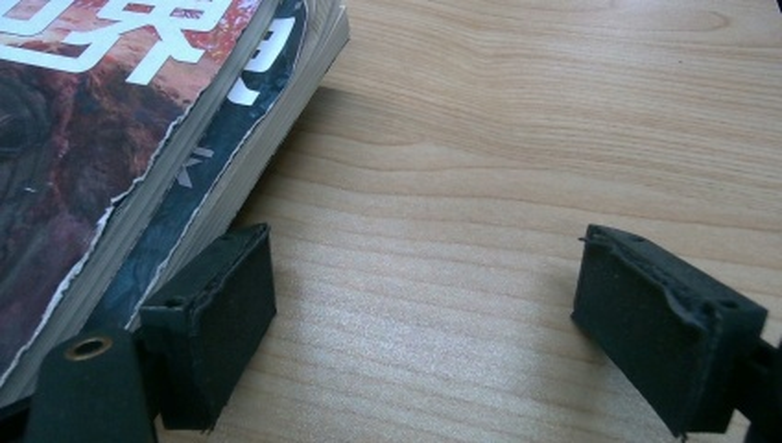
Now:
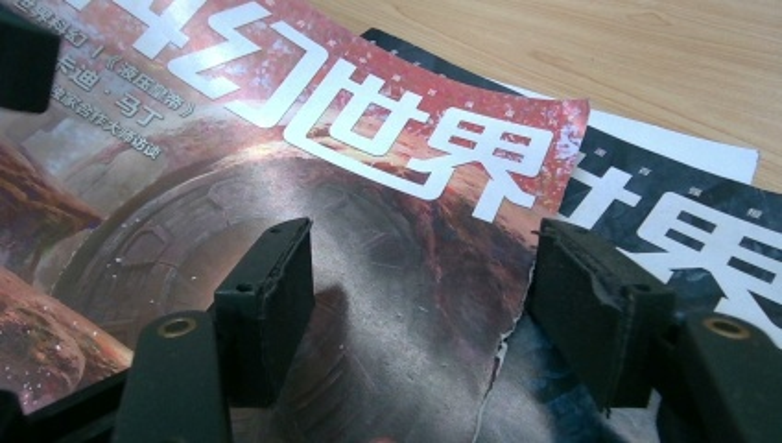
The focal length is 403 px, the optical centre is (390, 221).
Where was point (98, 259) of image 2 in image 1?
out of view
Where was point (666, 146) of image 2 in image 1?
out of view
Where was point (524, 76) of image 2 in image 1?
out of view
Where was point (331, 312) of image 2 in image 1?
out of view
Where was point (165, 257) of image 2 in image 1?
out of view
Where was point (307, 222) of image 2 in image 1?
on the gripper
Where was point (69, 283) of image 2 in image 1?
out of view
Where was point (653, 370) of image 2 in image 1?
on the gripper
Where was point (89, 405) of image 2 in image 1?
on the gripper
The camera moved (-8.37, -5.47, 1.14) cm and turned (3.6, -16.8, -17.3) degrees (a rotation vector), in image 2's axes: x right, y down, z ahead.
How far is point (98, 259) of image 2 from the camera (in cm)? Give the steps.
In image 1: out of view, so can't triangulate
Estimated depth ≈ 9.8 cm
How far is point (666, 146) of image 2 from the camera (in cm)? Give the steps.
In image 1: out of view, so can't triangulate
Estimated depth ≈ 13.5 cm
